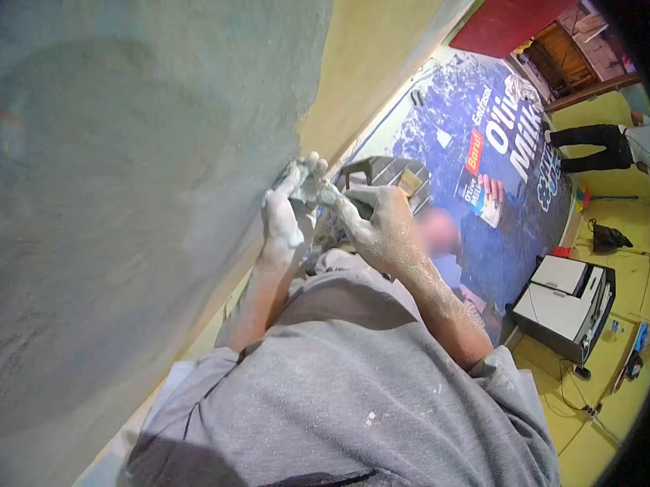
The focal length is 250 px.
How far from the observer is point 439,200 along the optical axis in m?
1.436

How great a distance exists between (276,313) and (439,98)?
176.7 cm

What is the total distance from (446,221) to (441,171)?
31.6cm

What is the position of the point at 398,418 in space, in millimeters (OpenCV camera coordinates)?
(61, 133, 151)

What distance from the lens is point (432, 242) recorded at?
145.3cm

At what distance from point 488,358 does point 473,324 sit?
1.99 inches

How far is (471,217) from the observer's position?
1468 millimetres

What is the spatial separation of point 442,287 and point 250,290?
0.247 meters

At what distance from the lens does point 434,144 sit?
1411mm

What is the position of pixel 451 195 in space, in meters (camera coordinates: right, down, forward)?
(0.823, -0.303, 1.441)

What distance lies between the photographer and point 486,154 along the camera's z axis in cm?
146.4

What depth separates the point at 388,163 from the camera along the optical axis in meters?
0.939

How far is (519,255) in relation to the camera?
60.96 inches

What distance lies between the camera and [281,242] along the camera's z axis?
1.046ft

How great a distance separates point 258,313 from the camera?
337 millimetres

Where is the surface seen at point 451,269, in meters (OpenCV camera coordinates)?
(0.796, 0.161, 1.411)

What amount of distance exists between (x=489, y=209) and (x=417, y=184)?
0.992 metres

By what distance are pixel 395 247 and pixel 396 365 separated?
0.112m
